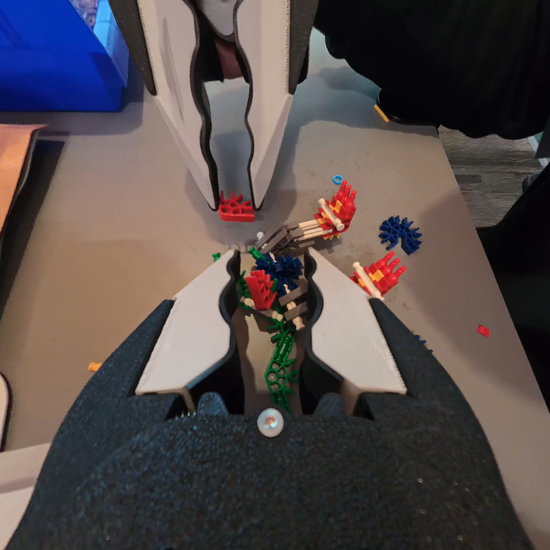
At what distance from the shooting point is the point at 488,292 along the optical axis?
20.5 cm

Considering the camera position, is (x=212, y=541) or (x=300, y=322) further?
(x=300, y=322)

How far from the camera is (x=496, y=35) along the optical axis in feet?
0.639

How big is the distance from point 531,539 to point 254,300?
237mm

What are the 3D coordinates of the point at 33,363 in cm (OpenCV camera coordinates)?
(-15.8, 5.8, 15.1)

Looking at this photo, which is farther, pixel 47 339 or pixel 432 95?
pixel 432 95

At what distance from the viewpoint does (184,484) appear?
0.043 meters

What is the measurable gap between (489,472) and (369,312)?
0.048 meters

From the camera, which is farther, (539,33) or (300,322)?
(539,33)

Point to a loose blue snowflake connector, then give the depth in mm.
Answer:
(400, 233), 208 mm

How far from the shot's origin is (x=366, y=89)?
27.4 cm

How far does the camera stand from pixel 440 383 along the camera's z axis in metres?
0.063

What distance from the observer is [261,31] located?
0.355 ft

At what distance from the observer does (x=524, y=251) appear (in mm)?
223

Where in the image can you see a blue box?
(53, 59)

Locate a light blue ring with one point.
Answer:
[337, 179]

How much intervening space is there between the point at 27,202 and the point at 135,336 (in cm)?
20.2

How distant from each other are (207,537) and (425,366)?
6.4cm

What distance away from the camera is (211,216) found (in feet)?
0.654

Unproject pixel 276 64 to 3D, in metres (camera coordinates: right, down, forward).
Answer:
(0.000, -0.104, 0.114)
